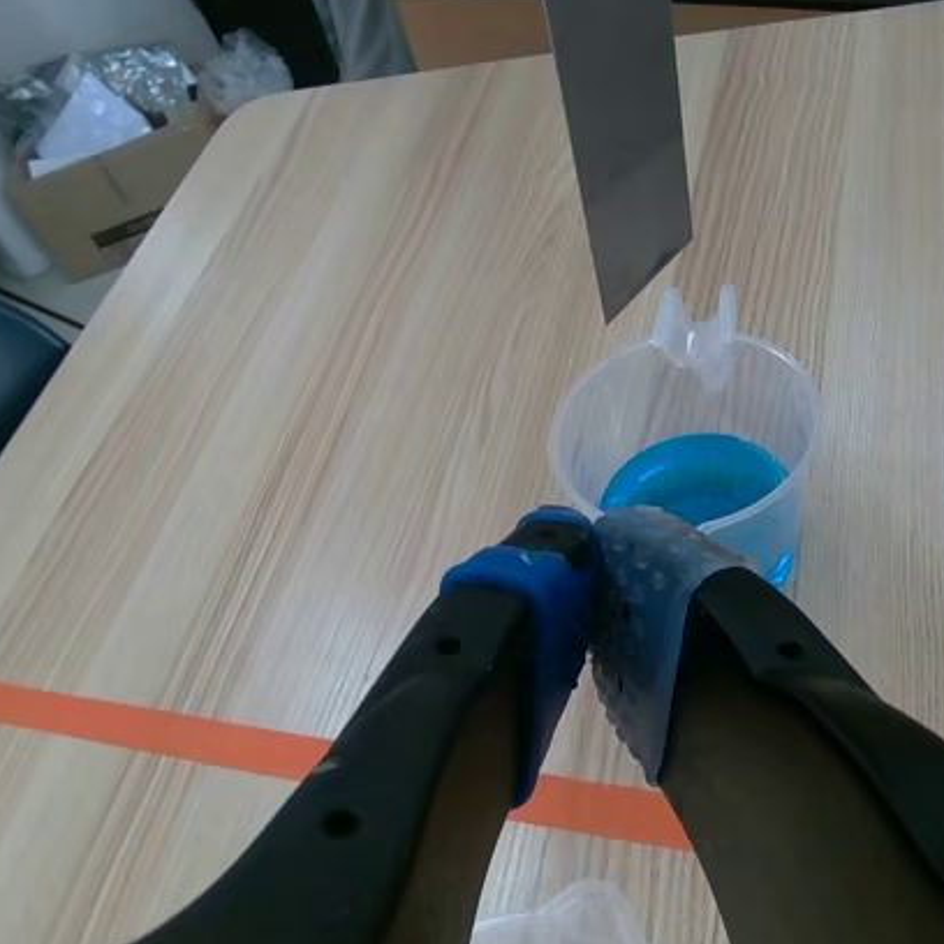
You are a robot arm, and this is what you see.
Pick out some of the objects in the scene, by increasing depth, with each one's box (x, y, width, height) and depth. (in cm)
1. clear plastic cup: [548, 287, 271, 298]; 35.5 cm
2. cardboard box: [7, 106, 208, 174]; 200.1 cm
3. clear plastic bag: [197, 30, 97, 86]; 204.8 cm

